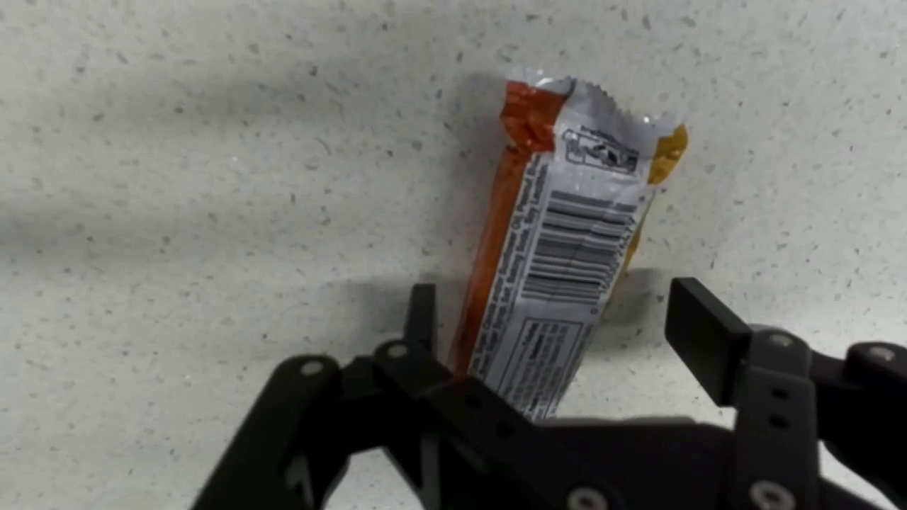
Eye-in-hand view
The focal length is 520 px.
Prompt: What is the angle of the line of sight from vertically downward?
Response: 29 deg.

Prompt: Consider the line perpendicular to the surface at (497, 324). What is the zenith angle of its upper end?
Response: 16 deg.

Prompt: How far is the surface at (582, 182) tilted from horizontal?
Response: 13 deg.

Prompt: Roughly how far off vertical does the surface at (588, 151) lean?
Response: 44 deg.

